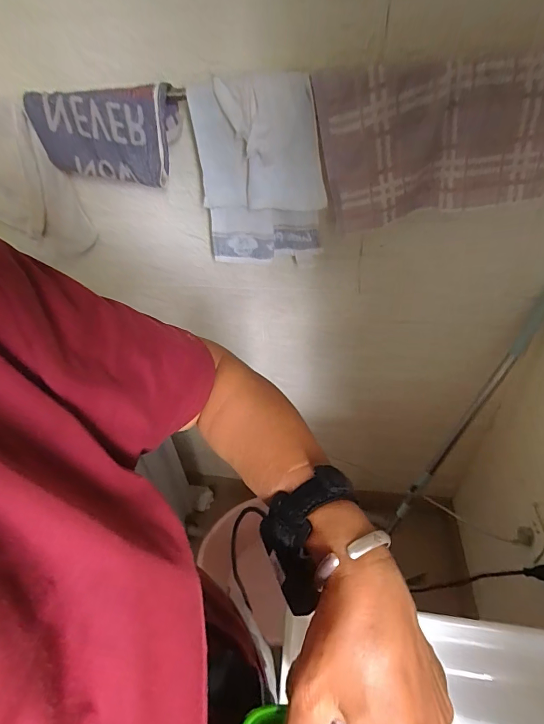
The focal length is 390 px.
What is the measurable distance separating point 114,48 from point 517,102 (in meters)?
0.582

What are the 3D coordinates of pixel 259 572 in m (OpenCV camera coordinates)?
(-0.017, 0.290, 0.535)

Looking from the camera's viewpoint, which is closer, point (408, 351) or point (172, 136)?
point (172, 136)

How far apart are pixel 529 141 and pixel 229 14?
47.0cm

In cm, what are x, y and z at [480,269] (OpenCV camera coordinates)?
(39.1, -17.4, 72.8)

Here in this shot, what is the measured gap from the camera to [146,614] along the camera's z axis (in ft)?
0.553

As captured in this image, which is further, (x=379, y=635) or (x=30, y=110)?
(x=30, y=110)

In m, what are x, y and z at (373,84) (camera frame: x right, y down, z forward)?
(0.134, -0.368, 0.514)

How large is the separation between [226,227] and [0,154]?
14.63 inches

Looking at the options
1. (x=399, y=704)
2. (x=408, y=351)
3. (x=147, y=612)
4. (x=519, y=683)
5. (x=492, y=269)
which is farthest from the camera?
(x=408, y=351)

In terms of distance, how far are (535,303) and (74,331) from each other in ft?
2.682

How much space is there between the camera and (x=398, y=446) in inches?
44.52

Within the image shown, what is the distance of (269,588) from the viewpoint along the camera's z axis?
52.5 cm

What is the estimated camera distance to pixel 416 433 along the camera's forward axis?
42.61 inches

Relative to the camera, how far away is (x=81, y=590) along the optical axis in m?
0.158

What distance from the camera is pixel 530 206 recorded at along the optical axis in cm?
61.5

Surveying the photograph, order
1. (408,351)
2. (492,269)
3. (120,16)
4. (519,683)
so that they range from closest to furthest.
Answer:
(519,683) → (120,16) → (492,269) → (408,351)

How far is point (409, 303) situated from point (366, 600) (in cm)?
70.4

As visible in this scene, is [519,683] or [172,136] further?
[172,136]

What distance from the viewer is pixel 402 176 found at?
60.1cm

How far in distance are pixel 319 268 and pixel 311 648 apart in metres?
0.669

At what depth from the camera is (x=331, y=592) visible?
21.5cm

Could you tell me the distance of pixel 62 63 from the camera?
1.951 ft
